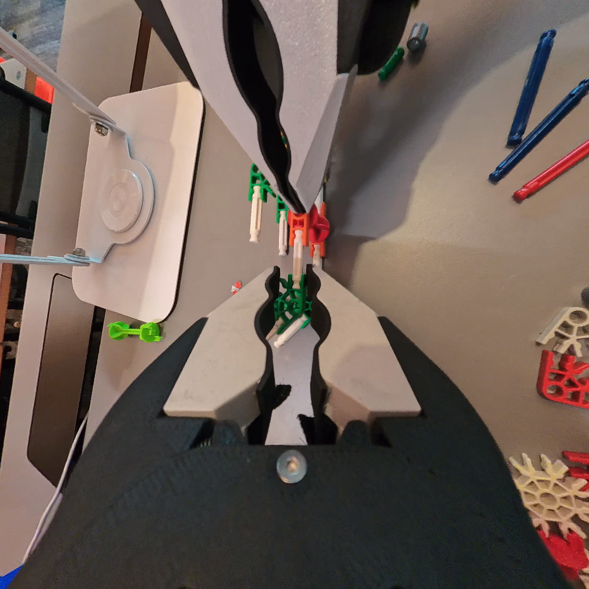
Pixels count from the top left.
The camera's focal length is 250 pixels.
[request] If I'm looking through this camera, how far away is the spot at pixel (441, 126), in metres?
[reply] 0.149 metres
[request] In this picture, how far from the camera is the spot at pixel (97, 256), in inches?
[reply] 10.5 inches
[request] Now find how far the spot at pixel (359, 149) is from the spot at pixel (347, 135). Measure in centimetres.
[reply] 1.5 centimetres
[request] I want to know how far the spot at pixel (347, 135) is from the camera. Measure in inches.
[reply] 6.8 inches
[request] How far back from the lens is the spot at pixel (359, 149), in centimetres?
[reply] 16.9 centimetres
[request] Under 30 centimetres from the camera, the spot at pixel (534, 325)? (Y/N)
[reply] Y
